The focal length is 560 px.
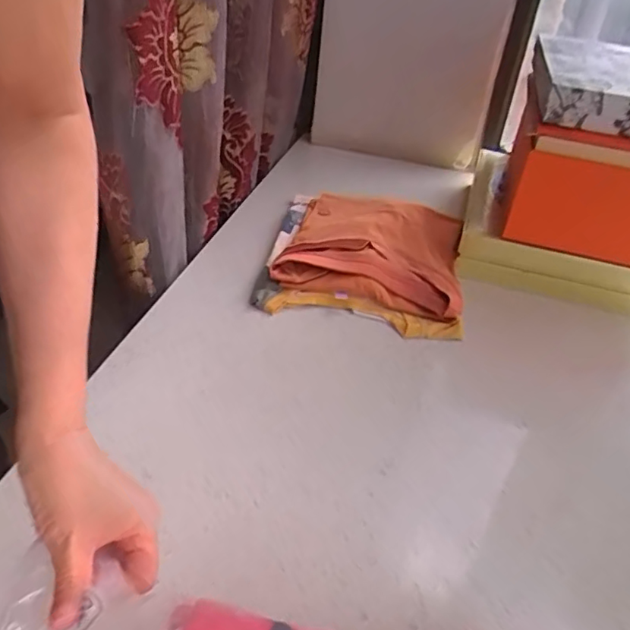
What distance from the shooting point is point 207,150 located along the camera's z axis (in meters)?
0.733

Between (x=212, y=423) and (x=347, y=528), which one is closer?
(x=347, y=528)

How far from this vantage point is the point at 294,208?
2.852 feet

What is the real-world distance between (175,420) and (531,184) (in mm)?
557

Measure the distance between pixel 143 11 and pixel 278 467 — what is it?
1.442ft

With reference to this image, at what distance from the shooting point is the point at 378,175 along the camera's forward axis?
1152 millimetres

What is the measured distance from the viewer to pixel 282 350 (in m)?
0.634

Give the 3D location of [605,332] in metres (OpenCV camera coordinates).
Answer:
(0.378, 0.022, 0.733)

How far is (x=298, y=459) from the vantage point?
51.4cm

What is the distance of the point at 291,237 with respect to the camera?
79.6cm

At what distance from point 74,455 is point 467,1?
95.6cm

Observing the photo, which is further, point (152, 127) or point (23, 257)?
point (152, 127)

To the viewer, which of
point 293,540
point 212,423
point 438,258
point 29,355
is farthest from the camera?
point 438,258

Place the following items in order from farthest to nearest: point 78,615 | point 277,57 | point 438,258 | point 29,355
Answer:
point 277,57 → point 438,258 → point 29,355 → point 78,615

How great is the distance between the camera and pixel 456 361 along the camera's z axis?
35.45 inches

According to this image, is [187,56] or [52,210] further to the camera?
[187,56]

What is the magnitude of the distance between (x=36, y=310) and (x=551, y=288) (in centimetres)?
63.8

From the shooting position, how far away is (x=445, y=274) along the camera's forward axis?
721mm

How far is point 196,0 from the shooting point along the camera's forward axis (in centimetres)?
60.3

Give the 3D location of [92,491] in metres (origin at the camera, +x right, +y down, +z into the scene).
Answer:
(-0.137, 0.109, 0.347)

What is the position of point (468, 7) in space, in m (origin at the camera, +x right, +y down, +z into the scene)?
(0.262, -0.524, 0.961)

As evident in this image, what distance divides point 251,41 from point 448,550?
0.725 m

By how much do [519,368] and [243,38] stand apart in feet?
2.125
